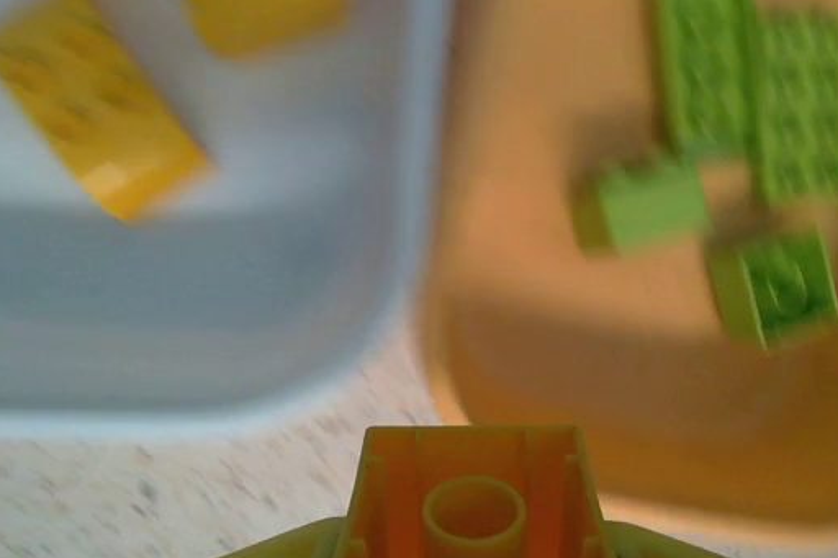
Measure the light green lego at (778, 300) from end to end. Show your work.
Actual span ≈ 3.7 cm
Endpoints: (761, 238), (790, 343)
Span in the image = sqrt((790 - 761)^2 + (343 - 238)^2) = 109 px
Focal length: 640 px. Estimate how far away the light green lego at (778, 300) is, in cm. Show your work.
Depth = focal length * actual span / span in the image = 640 * 3.7 / 109 = 21.7 cm
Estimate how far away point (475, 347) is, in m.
0.21
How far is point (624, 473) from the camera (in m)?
0.20
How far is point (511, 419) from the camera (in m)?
0.21
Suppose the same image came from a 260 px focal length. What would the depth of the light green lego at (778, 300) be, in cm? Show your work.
Depth = focal length * actual span / span in the image = 260 * 3.7 / 109 = 8.8 cm
